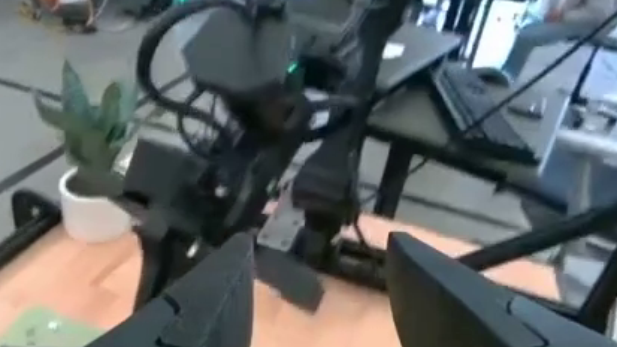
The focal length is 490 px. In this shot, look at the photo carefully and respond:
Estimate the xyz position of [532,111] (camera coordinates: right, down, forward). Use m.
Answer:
(0.528, -0.148, 1.181)

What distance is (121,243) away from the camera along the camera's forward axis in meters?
0.672

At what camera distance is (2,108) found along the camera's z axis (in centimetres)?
270.9

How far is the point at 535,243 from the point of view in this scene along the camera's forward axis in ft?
1.927

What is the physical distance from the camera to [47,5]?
4.237 metres

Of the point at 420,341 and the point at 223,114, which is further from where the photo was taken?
the point at 223,114

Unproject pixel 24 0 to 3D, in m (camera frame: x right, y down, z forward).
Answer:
(-2.713, -1.649, 4.366)

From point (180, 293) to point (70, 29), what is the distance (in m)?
4.740

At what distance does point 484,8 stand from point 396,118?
295.4 cm

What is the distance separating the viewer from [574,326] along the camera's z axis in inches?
2.64

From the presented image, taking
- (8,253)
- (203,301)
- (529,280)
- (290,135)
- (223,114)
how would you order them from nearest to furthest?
(203,301)
(223,114)
(290,135)
(8,253)
(529,280)

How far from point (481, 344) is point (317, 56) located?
28.6 centimetres

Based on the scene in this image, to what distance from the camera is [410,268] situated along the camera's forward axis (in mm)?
91

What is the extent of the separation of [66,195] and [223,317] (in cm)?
64.5

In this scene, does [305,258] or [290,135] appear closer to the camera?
[290,135]

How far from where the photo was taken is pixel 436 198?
2510 mm

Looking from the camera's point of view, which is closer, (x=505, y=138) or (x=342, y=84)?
(x=342, y=84)

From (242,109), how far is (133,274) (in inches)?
16.74

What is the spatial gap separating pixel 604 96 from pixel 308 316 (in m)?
1.748

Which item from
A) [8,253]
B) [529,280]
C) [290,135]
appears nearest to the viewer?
[290,135]

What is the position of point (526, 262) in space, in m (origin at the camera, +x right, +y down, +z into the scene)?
(0.342, 0.140, 0.790)

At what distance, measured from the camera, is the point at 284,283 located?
28.6 cm

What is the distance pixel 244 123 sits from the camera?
0.999 feet
